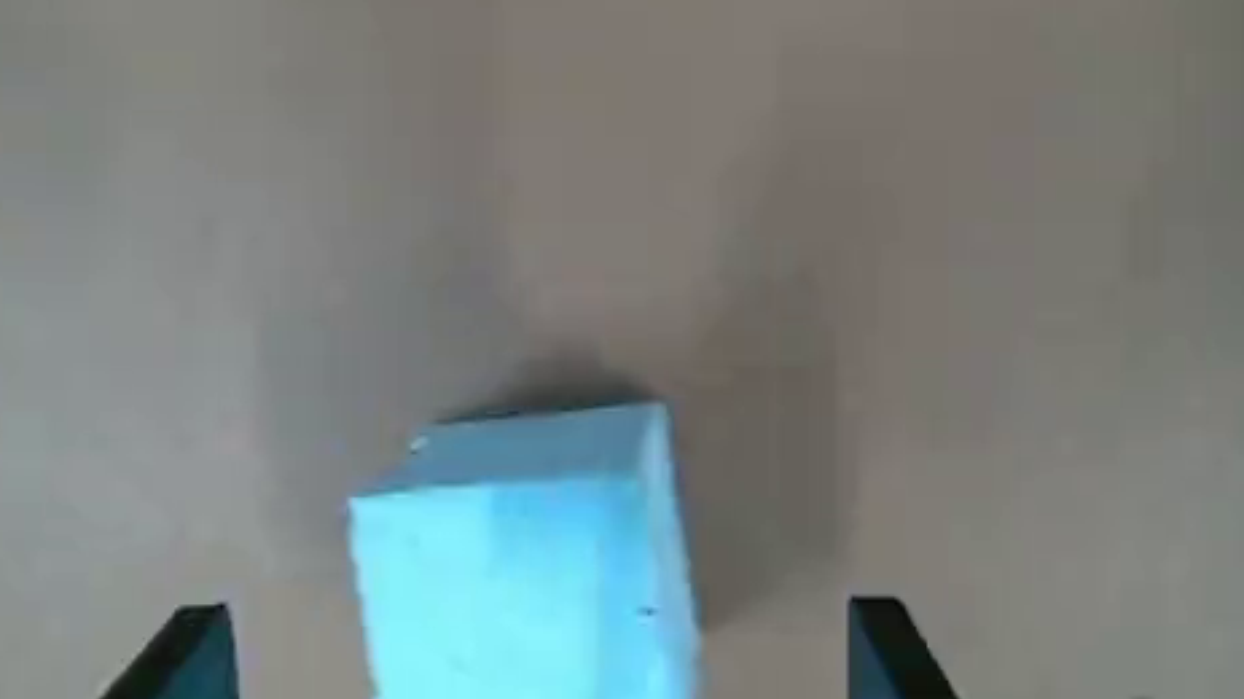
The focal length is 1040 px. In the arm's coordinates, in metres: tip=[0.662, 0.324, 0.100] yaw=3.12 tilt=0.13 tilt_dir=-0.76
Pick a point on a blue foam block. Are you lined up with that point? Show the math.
Blue foam block: at (525, 630)
Where the gripper would land: (582, 532)
Error right in the image ≈ -0.011 m
Error up in the image ≈ -0.018 m
Image right, in the arm's axes = (cos(yaw), sin(yaw)) = (cos(3.12), sin(3.12)) = (-1.000, 0.022)
Image up, in the arm's axes = (-sin(yaw), cos(yaw)) = (-0.022, -1.000)
Move = error right · image right + error up · image up = -0.011 · (-1.000, 0.022) + (-0.018) · (-0.022, -1.000) = (0.011, 0.018) m
Target = tip + move = (0.662, 0.324) + (0.011, 0.018) = (0.673, 0.342) m
Distance to move = √(0.011² + 0.018²) = 0.021 m
Lined up (within 0.02 m)? 0.021 ≥ 0.02, so no
